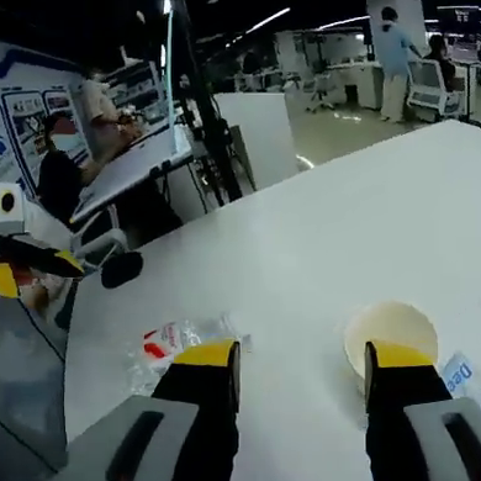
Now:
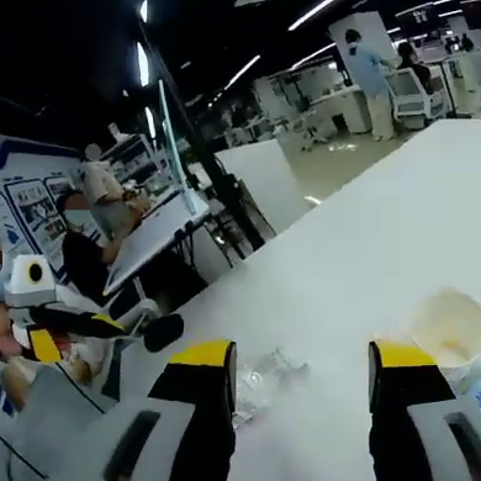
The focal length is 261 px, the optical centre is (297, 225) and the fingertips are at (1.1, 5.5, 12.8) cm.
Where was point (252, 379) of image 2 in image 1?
[190, 337]
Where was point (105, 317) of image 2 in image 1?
[67, 255]
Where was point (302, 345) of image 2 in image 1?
[249, 317]
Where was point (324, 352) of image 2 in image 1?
[271, 330]
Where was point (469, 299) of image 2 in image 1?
[425, 319]
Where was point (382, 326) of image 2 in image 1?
[334, 319]
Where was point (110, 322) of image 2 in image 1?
[71, 261]
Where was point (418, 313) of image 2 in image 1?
[367, 319]
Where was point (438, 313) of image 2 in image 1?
[388, 325]
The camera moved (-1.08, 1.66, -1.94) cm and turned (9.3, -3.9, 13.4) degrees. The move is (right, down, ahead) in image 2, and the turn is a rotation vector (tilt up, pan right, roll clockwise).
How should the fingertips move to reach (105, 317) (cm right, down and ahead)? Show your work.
Match in image 1: (67, 255)
Lens distortion: large, but it mostly cancels out here
Corrected for the turn = (67, 255) rotated by (-9.3, 3.9, -13.4) degrees = (104, 347)
Disparity in y = 347 − 317 = 30 px
Pixels from centre = 347 − 225 = 122 px
Depth = (focal length × move down − pixels from centre × move ahead) ÷ disparity = (261 × 1.66 − 122 × (-1.94)) ÷ 30 = (433.26 − (-236.68)) ÷ 30 = 669.94 ÷ 30 = 22.3 cm
Right of the camera ≈ -21.9 cm
Down from the camera ≈ 10.6 cm
From the fingertips = (right, down, depth) − fingertips = (-21.9, 10.6, 22.3) − (1.1, 5.5, 12.8) = (-23.0, 5.1, 9.5) cm
If I closed now, would that point be between the fingertips? no
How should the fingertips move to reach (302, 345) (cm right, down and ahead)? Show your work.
Match in image 1: (249, 317)
Lens distortion: too large to triangulate
Estimated depth ≈ 29.7 cm
Right of the camera ≈ 0.7 cm
Down from the camera ≈ 14.8 cm
From the fingertips = (right, down, depth) − fingertips = (0.7, 14.8, 29.7) − (1.1, 5.5, 12.8) = (-0.4, 9.3, 16.9) cm
If I closed now, would that point be between the fingertips? no
